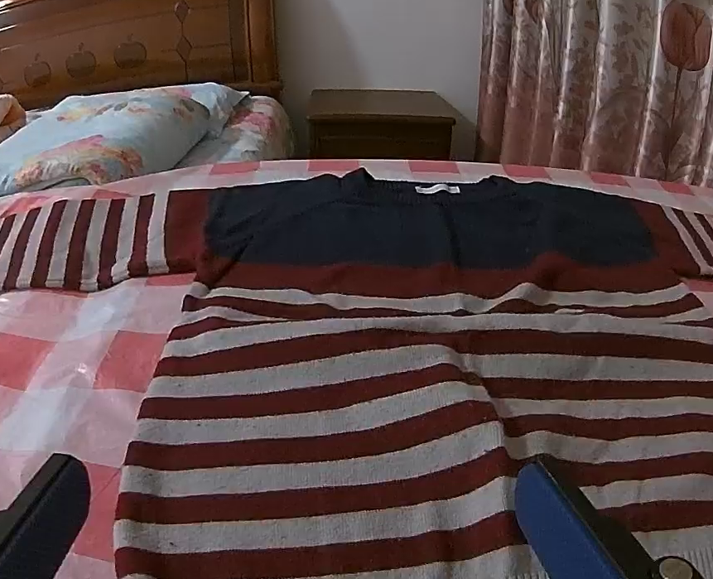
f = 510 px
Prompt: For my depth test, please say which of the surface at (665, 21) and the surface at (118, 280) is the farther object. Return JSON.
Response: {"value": "surface at (665, 21)"}

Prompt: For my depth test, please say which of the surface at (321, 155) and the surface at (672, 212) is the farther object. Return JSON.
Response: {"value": "surface at (321, 155)"}

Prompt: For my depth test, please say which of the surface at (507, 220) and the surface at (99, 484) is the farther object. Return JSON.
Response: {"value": "surface at (507, 220)"}

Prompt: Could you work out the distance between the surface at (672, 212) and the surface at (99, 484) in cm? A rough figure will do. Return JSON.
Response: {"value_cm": 60}

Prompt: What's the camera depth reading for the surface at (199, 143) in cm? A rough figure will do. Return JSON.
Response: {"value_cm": 128}

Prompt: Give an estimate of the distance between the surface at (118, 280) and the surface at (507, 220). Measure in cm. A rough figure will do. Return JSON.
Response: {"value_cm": 34}

